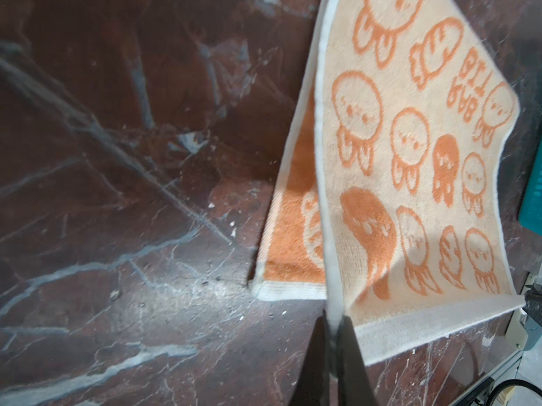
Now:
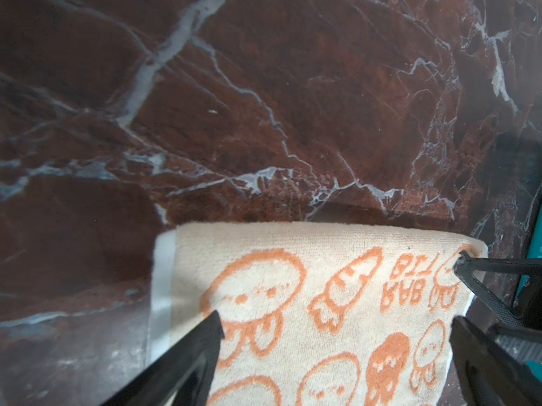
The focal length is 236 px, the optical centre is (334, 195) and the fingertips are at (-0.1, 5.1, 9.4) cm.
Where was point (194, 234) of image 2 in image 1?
out of view
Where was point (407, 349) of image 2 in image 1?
[457, 161]
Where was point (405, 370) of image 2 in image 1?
[456, 180]
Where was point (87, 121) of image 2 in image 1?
out of view
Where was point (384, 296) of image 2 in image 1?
[451, 91]
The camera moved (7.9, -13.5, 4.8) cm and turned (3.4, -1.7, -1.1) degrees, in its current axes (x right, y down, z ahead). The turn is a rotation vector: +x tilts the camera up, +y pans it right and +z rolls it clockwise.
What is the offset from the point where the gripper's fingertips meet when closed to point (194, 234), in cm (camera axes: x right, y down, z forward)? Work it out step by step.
Same point in image 1: out of view, so can't triangulate
Depth by eye ≈ 10.3 cm
Right of the camera = (x - centre x) * depth / focal length = (194 - 334) * 10.3 / 236 = -6.1 cm
Down from the camera = (y - centre y) * depth / focal length = (234 - 195) * 10.3 / 236 = 1.7 cm
Offset = (right, down, depth) - fingertips = (-6.1, 1.7, 10.3) - (-0.1, 5.1, 9.4) = (-6.0, -3.4, 0.9) cm
Would the fingertips close on that exact spot? no
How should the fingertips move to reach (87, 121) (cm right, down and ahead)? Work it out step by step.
Same point in image 1: out of view, so can't triangulate
Depth by eye ≈ 8.4 cm
Right of the camera = (x - centre x) * depth / focal length = (87 - 334) * 8.4 / 236 = -8.8 cm
Down from the camera = (y - centre y) * depth / focal length = (121 - 195) * 8.4 / 236 = -2.6 cm
Offset = (right, down, depth) - fingertips = (-8.8, -2.6, 8.4) - (-0.1, 5.1, 9.4) = (-8.7, -7.7, -1.0) cm
Would the fingertips close on that exact spot? no
